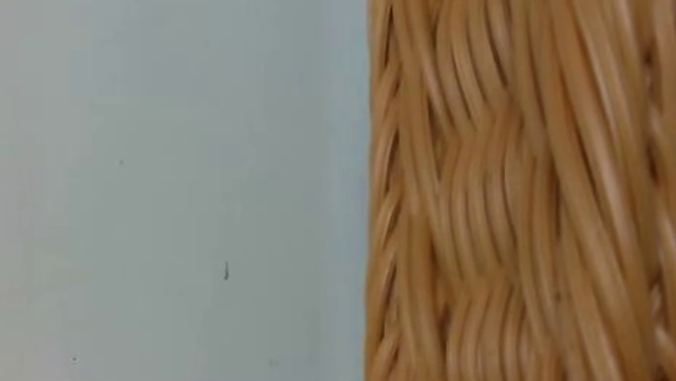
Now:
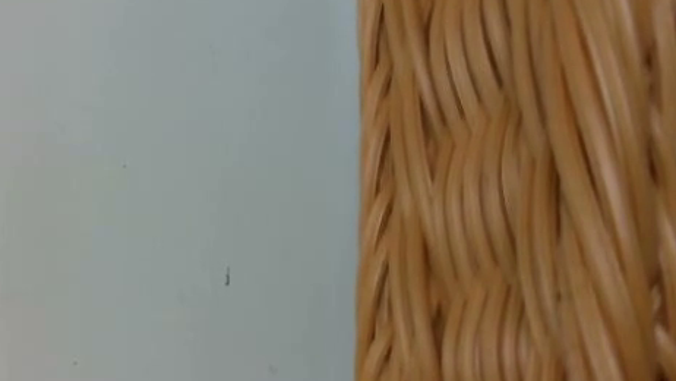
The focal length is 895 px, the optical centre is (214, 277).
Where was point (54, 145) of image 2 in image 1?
[56, 142]
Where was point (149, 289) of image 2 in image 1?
[153, 284]
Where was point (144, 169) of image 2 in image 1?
[146, 164]
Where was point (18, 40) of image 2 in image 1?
[18, 36]
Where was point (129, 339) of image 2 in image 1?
[133, 334]
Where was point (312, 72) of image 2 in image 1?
[314, 65]
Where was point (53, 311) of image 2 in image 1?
[57, 307]
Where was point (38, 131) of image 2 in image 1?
[40, 127]
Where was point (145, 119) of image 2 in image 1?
[147, 114]
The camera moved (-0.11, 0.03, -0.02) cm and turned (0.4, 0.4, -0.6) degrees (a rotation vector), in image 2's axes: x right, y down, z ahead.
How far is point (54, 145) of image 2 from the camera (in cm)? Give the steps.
In image 1: (56, 142)
Lens distortion: small
With the camera's turn undone = (56, 142) rotated by (-0.4, -0.4, 0.6) degrees = (51, 147)
Parallax in x = 51 − 54 = -3 px, too small to triangulate
Estimated depth ≈ 30.4 cm
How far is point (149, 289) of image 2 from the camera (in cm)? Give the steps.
In image 1: (153, 284)
Lens distortion: small
With the camera's turn undone = (153, 284) rotated by (-0.4, -0.4, 0.6) degrees = (147, 290)
Parallax in x = 147 − 149 = -2 px, too small to triangulate
Estimated depth ≈ 31.4 cm
